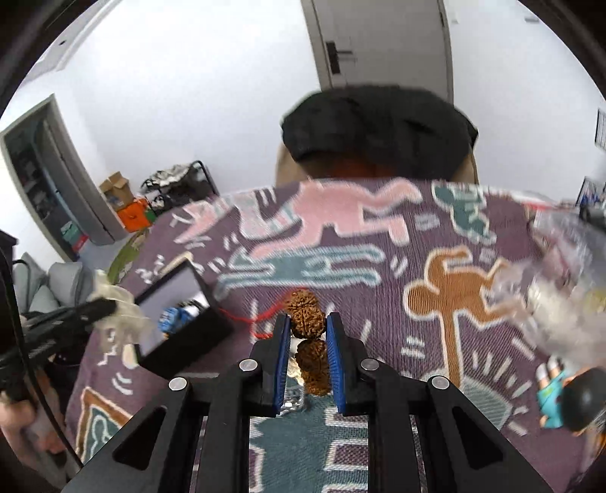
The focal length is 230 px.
measured depth of the spot at 137,145 ... 149.5 cm
the spot at 370,217 distance to camera ... 34.9 cm
depth reading for the spot at 486,284 ... 22.8 cm
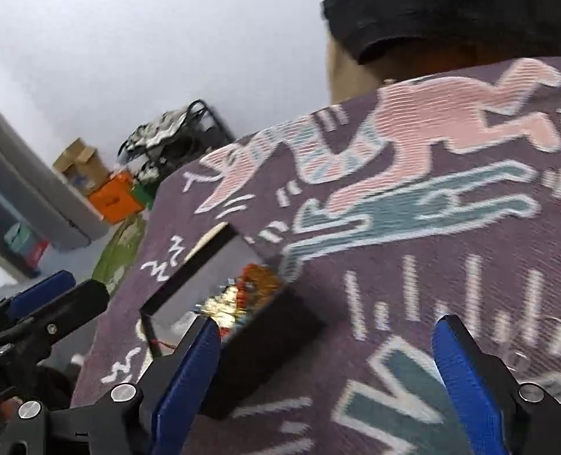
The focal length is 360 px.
measured depth of the spot at 264,397 ... 24.0 cm
the spot at 140,74 distance to camera ... 174.8 cm
depth reading for the spot at 177,14 ... 146.4 cm
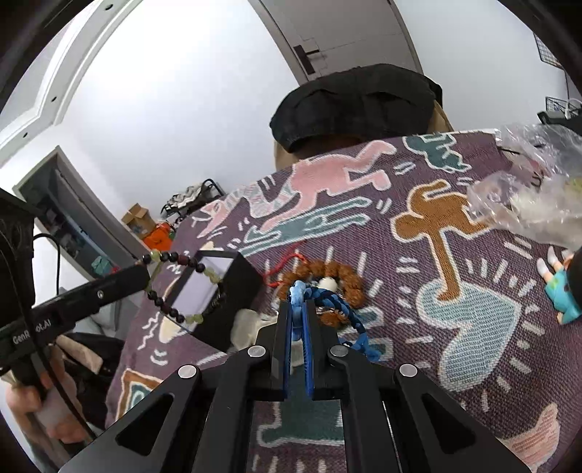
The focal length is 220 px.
measured depth of the spot at 283,384 ... 6.6 cm
the spot at 328,338 distance to camera ... 9.2 cm
depth reading for the spot at 228,74 ... 117.3 cm
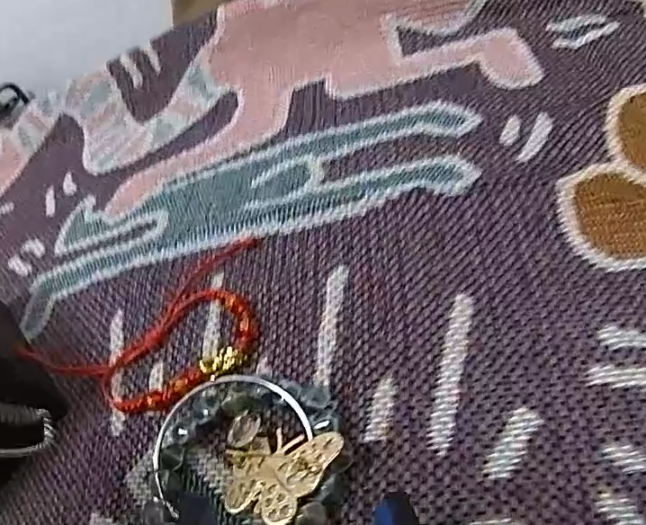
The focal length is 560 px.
measured depth of the spot at 333,493 ... 14.1 cm
the spot at 350,431 distance to camera ... 15.7 cm
depth reading for the spot at 309,71 ... 30.4 cm
